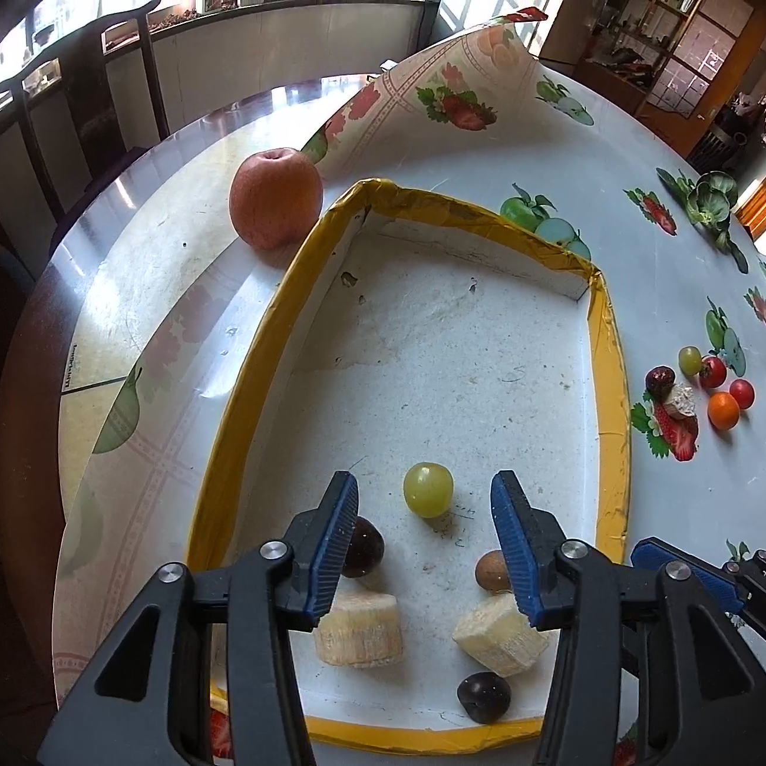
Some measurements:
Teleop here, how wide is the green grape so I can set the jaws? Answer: ~2.3cm
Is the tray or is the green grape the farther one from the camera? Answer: The tray
